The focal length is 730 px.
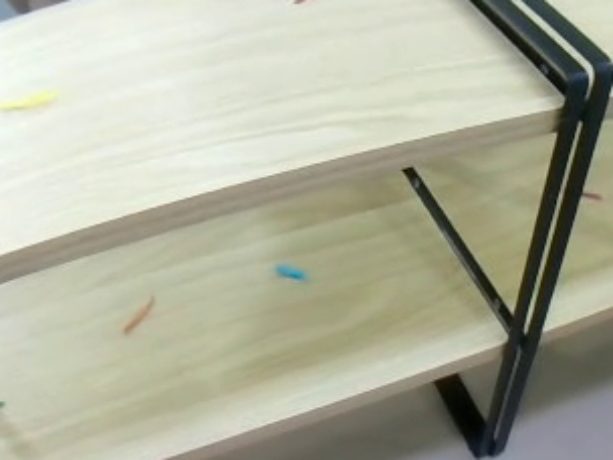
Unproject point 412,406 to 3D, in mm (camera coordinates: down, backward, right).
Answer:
(145, -587, 87)

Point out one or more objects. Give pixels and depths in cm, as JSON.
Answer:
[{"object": "shelves", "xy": [242, 126], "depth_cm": 30.8}]

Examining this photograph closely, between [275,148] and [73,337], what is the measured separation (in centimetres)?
24.2

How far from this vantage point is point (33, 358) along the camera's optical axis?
0.455 meters

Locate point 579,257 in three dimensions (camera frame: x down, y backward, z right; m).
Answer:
(0.016, -0.481, 0.188)

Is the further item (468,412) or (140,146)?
(468,412)

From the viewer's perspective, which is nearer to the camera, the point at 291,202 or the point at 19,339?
the point at 19,339

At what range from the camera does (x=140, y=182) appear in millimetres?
288

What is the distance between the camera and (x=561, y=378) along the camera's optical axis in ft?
1.952

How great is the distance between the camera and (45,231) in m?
0.274

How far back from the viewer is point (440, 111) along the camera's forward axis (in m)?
0.309

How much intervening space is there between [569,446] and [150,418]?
341mm

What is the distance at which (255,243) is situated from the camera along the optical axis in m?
0.511

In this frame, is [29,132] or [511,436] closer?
[29,132]

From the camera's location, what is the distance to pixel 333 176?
295 mm

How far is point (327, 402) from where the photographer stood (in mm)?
419

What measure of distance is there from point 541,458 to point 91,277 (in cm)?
37.3

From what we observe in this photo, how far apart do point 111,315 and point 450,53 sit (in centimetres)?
27.6
